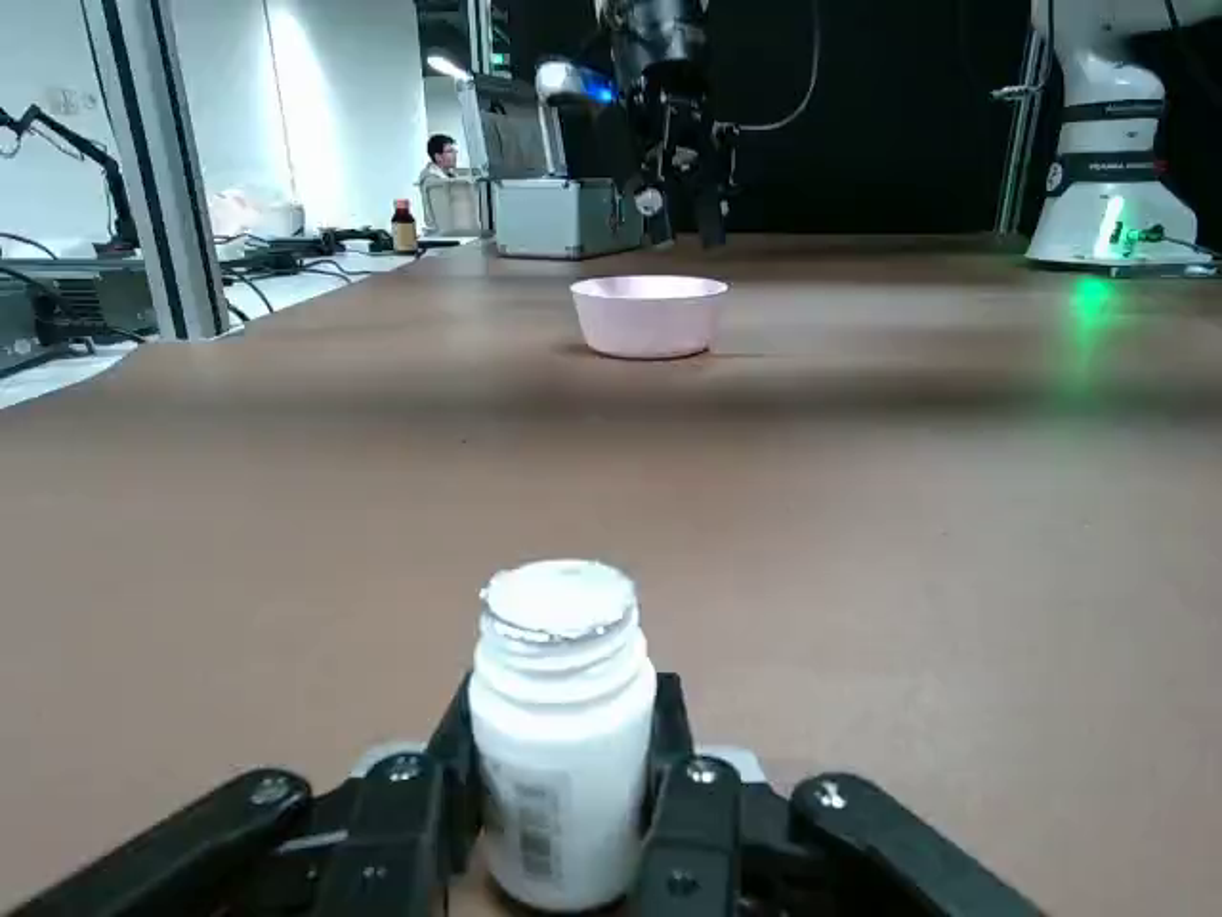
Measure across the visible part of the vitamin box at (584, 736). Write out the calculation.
True size ≈ 2.9 cm
Edge pixels: (474, 736), (650, 736)
Size in the image = 650 - 474 = 176 px
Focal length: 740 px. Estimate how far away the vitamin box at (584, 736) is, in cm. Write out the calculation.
Depth = focal length × true size / size in the image = 740 × 2.9 / 176 = 12.2 cm
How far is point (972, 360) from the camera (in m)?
0.533
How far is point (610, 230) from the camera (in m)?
1.250
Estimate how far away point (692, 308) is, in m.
0.527
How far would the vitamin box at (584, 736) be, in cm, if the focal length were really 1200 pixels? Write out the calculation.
Depth = focal length × true size / size in the image = 1200 × 2.9 / 176 = 19.8 cm
